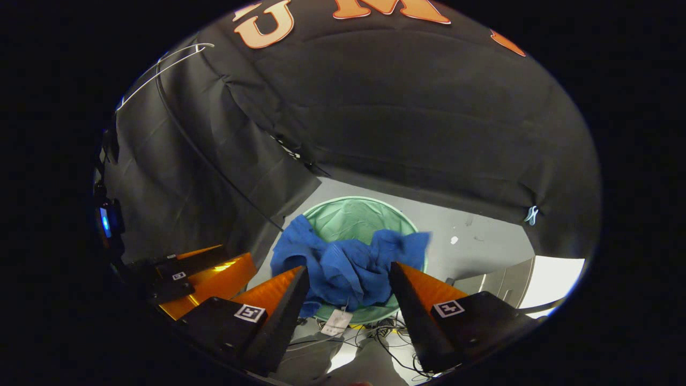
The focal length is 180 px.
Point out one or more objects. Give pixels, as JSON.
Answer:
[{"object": "thin wire hanger", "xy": [161, 64]}, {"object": "hamper", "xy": [356, 220]}]

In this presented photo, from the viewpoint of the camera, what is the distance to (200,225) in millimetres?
712

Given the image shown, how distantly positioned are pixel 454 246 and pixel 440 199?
341mm

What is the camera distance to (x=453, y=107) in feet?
1.40

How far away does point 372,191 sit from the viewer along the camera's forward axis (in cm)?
106.7

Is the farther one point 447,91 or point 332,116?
point 332,116

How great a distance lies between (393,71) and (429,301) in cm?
63.7

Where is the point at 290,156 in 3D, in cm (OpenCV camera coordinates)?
(-32.5, -27.5, 97.7)

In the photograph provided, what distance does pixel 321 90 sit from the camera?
57.7cm

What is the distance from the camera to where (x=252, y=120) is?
0.78 metres

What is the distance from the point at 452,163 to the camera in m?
0.65

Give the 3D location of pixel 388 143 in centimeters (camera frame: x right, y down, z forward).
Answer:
(19.9, -27.2, 71.9)

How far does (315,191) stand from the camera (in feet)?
3.84

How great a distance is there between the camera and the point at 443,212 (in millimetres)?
949

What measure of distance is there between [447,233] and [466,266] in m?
0.27

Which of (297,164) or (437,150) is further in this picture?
(297,164)

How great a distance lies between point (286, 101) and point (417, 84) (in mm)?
604

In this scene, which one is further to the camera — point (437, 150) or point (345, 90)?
point (437, 150)
